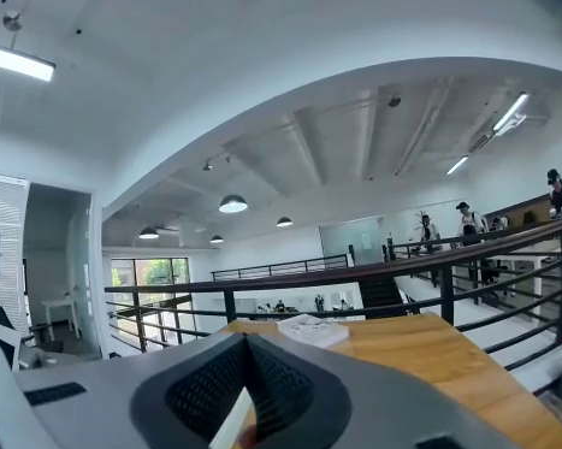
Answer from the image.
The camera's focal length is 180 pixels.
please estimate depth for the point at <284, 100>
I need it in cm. 120.3 centimeters
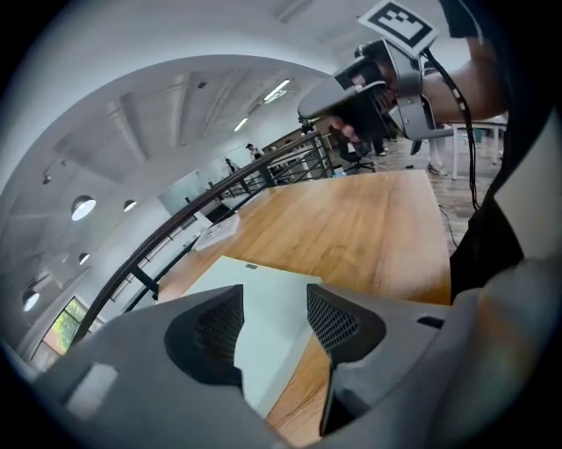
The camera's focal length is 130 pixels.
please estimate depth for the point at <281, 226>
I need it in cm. 50.6 centimeters
